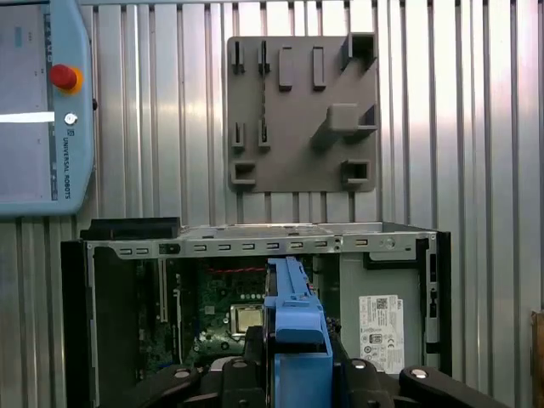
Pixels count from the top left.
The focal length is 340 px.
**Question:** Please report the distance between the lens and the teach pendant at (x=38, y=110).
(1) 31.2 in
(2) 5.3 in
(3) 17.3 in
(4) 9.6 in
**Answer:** 3

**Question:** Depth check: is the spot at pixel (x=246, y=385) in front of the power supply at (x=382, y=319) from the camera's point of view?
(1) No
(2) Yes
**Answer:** 2

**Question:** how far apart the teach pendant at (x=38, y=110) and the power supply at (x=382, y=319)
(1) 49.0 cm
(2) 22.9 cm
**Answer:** 1

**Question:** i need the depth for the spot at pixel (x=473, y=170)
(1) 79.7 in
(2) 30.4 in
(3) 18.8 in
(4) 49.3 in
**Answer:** 3

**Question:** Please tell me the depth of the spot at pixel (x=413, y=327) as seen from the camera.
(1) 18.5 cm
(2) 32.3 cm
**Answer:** 2

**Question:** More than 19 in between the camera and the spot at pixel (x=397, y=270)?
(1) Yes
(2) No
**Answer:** 2

